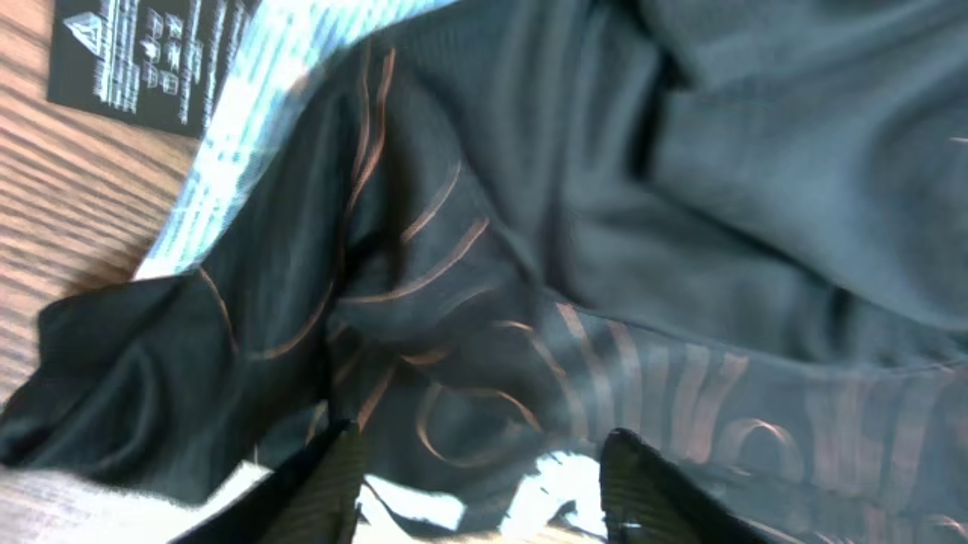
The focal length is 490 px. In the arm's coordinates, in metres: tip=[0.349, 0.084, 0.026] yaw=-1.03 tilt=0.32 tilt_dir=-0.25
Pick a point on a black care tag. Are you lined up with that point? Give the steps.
Black care tag: at (142, 52)
Where the gripper would land: (450, 372)
Offset right in the image ≈ -0.062 m
Offset up in the image ≈ 0.075 m
Image right, in the arm's axes = (cos(yaw), sin(yaw)) = (cos(-1.03), sin(-1.03)) = (0.515, -0.857)
Image up, in the arm's axes = (-sin(yaw), cos(yaw)) = (0.857, 0.515)
Move = offset right · image right + offset up · image up = -0.062 · (0.515, -0.857) + 0.075 · (0.857, 0.515) = (0.032, 0.092) m
New position = tip + move = (0.349, 0.084) + (0.032, 0.092) = (0.381, 0.176) m
Distance to move = √(0.032² + 0.092²) = 0.097 m
Lined up (within 0.02 m)? 0.097 ≥ 0.02, so no
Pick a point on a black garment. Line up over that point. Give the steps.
Black garment: at (602, 216)
Where the gripper would land: (450, 372)
Offset right in the image ≈ 0.039 m
Offset up in the image ≈ 0.040 m
Image right, in the arm's axes = (cos(yaw), sin(yaw)) = (cos(-1.03), sin(-1.03)) = (0.515, -0.857)
Image up, in the arm's axes = (-sin(yaw), cos(yaw)) = (0.857, 0.515)
Move = offset right · image right + offset up · image up = 0.039 · (0.515, -0.857) + 0.040 · (0.857, 0.515) = (0.054, -0.013) m
New position = tip + move = (0.349, 0.084) + (0.054, -0.013) = (0.403, 0.071) m
Distance to move = √(0.054² + (-0.013)²) = 0.056 m
Lined up before moving (within 0.02 m)? 0.056 ≥ 0.02, so no
